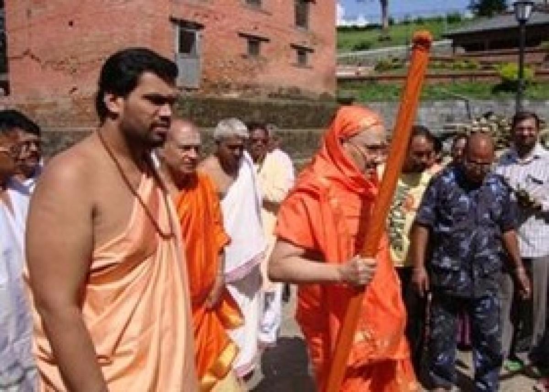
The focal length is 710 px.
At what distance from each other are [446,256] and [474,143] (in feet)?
2.44

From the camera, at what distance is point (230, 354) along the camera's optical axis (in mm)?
3826

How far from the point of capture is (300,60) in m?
25.4

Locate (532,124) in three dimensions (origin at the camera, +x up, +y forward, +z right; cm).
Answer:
(53, 525, 190)

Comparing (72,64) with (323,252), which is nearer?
(323,252)

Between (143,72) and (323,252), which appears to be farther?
(323,252)

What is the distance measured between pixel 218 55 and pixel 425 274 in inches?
667

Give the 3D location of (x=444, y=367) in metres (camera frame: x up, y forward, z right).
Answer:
(-1.11, 4.62, 1.10)

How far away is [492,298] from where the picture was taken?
173 inches

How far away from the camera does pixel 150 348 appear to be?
209cm

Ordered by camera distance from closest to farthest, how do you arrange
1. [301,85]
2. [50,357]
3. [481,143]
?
[50,357] → [481,143] → [301,85]

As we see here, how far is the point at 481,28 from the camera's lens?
4306 centimetres

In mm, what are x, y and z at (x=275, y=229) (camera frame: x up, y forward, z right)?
(-145, 3047, 5)

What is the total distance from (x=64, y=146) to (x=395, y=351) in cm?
1024

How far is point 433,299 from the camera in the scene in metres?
4.64

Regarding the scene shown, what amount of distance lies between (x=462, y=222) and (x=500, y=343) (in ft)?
2.61

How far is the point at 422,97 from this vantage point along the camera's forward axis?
25938 mm

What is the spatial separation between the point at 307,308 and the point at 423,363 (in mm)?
2474

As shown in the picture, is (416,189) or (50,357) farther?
(416,189)

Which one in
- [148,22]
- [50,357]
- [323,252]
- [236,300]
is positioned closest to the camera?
[50,357]

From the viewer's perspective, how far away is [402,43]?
55.0m

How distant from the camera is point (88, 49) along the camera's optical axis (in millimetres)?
18000

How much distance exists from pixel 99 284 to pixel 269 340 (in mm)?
3782
